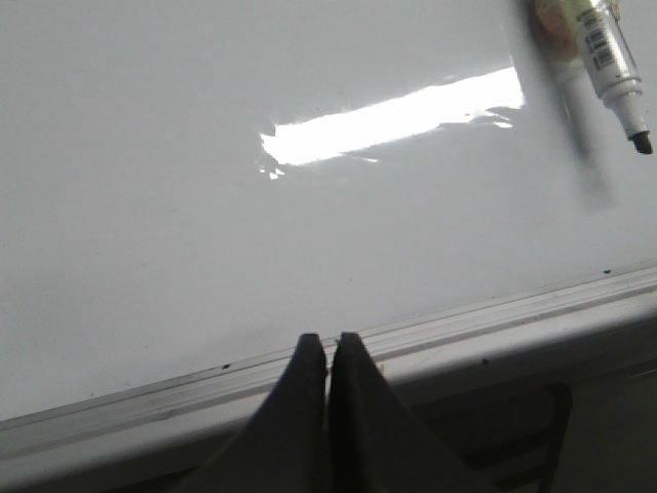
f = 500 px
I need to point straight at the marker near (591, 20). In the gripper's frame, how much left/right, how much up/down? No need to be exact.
Right by 10cm; up by 8cm.
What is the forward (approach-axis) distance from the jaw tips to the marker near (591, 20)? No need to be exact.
11cm.
